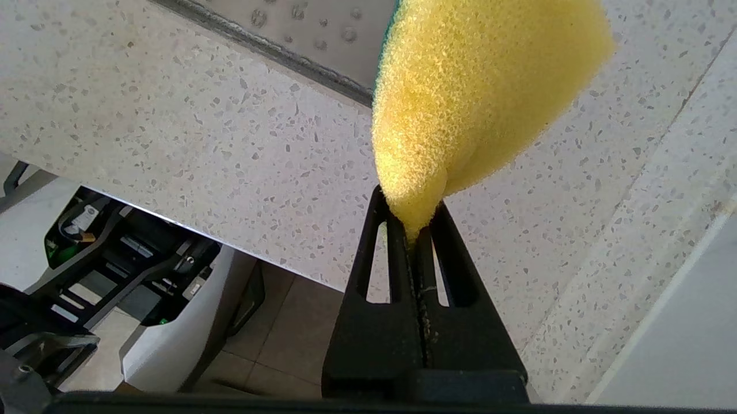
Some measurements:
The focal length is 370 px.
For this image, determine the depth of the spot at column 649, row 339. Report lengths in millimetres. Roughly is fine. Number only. 190
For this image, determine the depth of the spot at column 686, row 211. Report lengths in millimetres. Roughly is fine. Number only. 182
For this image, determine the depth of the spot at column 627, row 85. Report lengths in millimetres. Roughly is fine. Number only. 203
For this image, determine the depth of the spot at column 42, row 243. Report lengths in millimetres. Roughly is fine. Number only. 836
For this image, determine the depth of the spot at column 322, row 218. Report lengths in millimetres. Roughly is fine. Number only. 214
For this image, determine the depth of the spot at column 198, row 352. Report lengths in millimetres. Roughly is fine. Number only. 928
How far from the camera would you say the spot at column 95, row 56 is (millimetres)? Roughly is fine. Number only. 186
